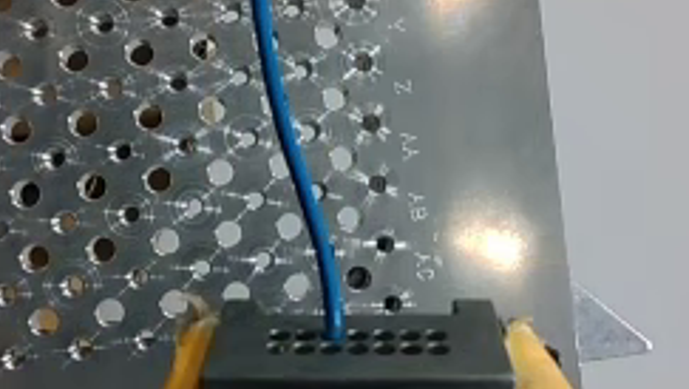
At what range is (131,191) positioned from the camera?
0.885 feet

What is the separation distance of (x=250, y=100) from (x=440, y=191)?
69 mm

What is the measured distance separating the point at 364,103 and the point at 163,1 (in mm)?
71

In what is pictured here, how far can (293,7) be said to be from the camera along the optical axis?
281mm

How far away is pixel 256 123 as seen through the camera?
275 mm

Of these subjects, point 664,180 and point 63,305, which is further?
point 664,180

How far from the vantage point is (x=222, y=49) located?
275 mm

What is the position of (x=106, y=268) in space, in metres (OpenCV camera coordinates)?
(-0.075, 0.023, 0.268)

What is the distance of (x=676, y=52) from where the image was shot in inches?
12.17

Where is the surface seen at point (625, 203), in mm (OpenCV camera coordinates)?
(101, 3, 309)

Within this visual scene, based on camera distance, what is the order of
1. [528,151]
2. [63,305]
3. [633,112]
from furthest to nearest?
[633,112] → [528,151] → [63,305]

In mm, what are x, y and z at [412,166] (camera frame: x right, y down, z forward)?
(22, -9, 282)

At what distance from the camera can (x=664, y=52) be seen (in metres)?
0.309

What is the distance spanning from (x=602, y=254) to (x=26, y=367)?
20.0 cm

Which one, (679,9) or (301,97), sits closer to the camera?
(301,97)

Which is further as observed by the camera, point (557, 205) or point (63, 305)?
point (557, 205)

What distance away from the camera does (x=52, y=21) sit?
0.268 meters

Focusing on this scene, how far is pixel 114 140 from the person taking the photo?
0.269 m

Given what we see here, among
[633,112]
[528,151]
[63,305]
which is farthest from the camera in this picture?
[633,112]

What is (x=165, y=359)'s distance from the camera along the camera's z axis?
27.0 cm

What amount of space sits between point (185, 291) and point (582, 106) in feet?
0.501

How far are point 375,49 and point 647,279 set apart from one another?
13.0 centimetres

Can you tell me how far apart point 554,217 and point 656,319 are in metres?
0.061
